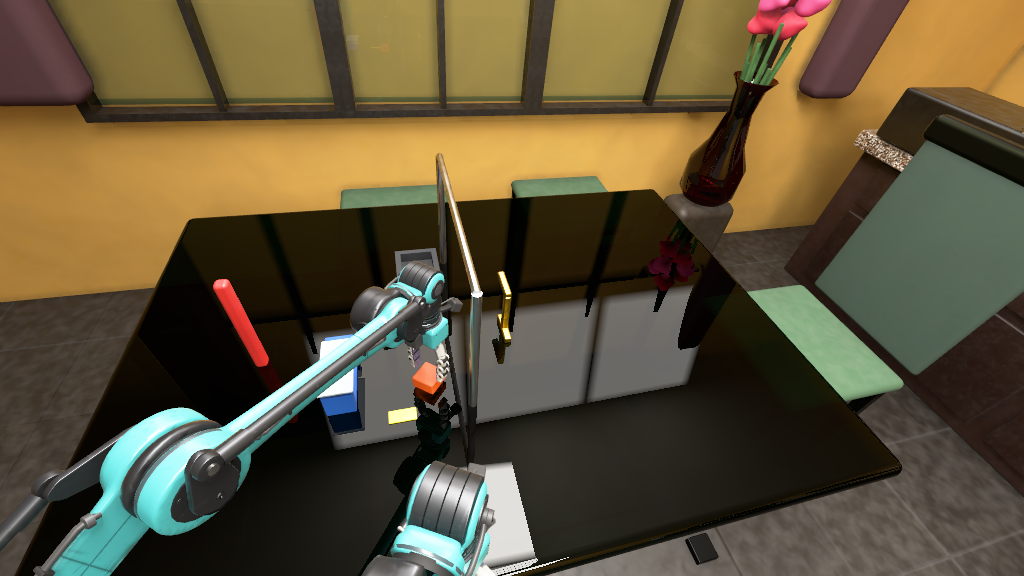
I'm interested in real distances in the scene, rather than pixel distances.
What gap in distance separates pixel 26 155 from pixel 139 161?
35.5 cm

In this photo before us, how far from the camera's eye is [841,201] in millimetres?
2299

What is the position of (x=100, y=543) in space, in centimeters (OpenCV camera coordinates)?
(-39.3, 24.4, 40.6)

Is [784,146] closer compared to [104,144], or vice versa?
[104,144]

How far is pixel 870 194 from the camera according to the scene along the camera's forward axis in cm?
213.2

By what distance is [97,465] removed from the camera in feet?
1.392

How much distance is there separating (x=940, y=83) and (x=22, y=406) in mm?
4806

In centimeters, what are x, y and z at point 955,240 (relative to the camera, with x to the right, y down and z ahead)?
(138.2, -14.8, 132.4)

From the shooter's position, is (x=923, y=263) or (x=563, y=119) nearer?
(x=923, y=263)

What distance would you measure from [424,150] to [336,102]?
1.409ft

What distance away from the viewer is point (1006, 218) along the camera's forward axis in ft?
3.959

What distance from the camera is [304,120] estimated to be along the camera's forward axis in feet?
5.868

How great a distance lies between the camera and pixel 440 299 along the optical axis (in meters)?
0.804

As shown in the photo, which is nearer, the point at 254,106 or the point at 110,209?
the point at 254,106

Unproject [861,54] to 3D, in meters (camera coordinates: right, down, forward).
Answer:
(1.674, -1.119, 2.036)

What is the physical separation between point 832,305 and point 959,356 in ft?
1.993

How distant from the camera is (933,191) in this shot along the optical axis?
4.476 ft

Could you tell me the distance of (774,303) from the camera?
5.588 feet

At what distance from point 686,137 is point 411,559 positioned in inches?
96.70

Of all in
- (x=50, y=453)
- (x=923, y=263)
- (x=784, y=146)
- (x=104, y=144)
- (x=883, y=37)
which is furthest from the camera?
(x=784, y=146)

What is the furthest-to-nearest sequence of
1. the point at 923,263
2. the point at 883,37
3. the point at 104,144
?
the point at 883,37, the point at 104,144, the point at 923,263

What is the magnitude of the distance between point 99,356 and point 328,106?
147.2 cm

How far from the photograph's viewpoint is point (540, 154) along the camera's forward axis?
2173 mm
